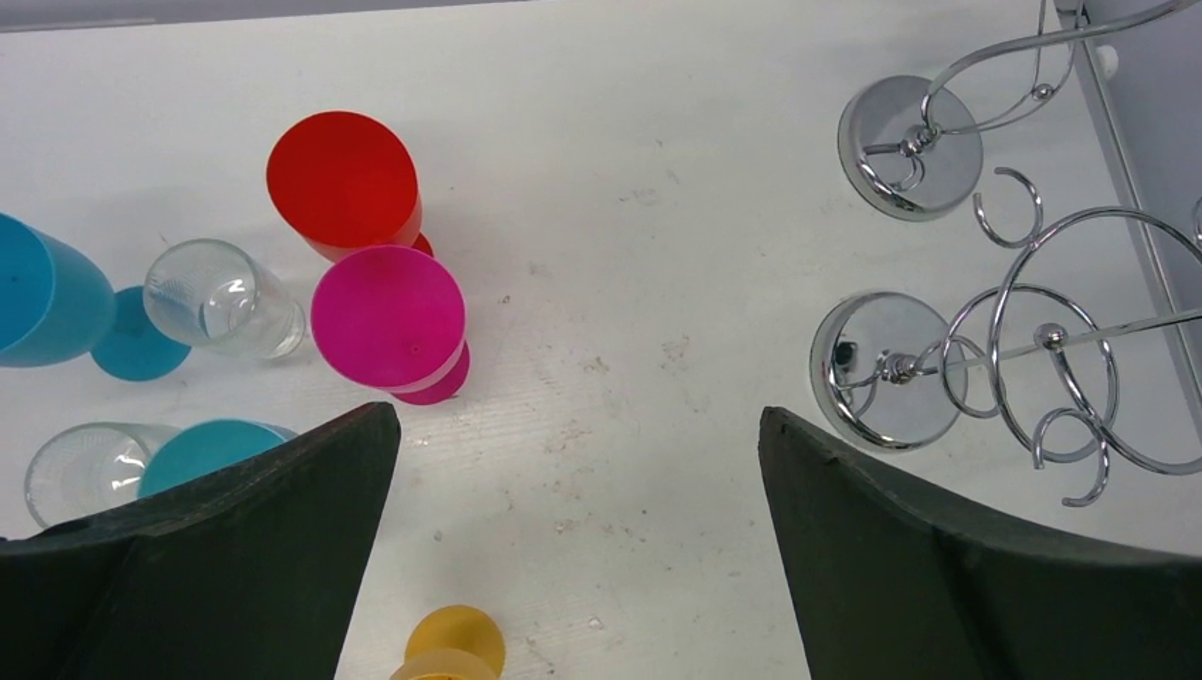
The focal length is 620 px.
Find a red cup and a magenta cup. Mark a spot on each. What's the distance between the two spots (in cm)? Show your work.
Red cup: pixel (339, 163), depth ≈ 35.1 cm
Magenta cup: pixel (390, 310), depth ≈ 34.4 cm
Offset across the image ≈ 9.1 cm
Depth offset = 35.1 - 34.4 = 0.7 cm
Total distance = √(offset across the image² + depth offset²) = √(9.1² + 0.7²) = 9.1 cm
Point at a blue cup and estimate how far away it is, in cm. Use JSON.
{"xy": [55, 291], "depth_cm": 31.8}
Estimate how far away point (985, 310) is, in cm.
59.1
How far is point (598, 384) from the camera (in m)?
0.521
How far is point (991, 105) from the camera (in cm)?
63.5
